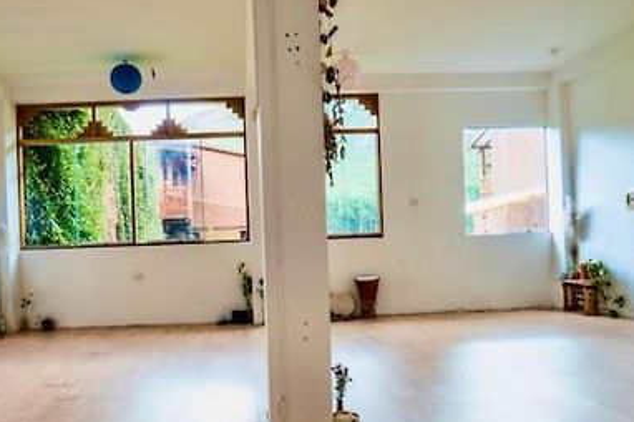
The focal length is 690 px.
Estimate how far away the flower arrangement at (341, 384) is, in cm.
340.4
